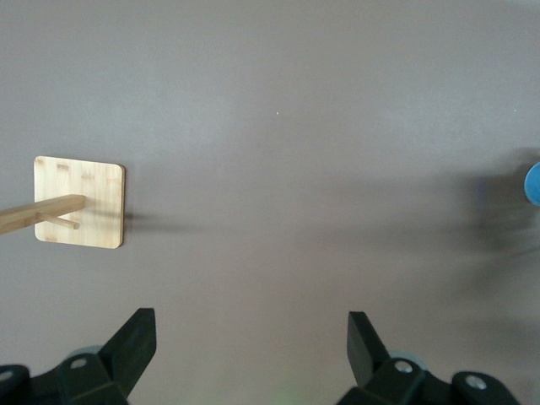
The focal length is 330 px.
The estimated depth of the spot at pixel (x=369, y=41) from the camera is 568 millimetres.
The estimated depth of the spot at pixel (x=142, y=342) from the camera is 137 millimetres.
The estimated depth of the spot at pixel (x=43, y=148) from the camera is 594 millimetres.
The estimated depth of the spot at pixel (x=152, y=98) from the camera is 581 millimetres.
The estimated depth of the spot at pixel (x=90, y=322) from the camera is 654 millimetres.
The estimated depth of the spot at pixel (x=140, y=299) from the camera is 647 millimetres.
